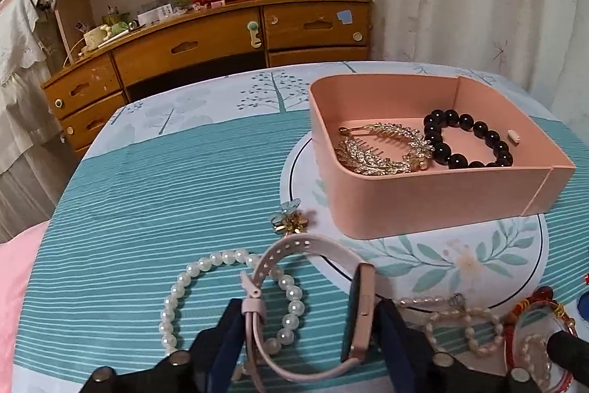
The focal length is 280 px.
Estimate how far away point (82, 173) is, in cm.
21.9
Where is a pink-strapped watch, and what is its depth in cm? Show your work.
Position in the image: (360, 311)
Endpoints: (244, 315), (374, 308)
Size in the image = √((374 - 244)² + (315 - 308)²) = 130 px
Real size ≈ 5.1 cm
Distance from the camera = focal length × real size / size in the image = 280 × 5.1 / 130 = 11.0 cm
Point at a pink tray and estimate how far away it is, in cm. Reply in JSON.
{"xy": [370, 207], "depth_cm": 13.1}
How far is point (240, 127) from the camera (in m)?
0.230
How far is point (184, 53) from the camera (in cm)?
65.7
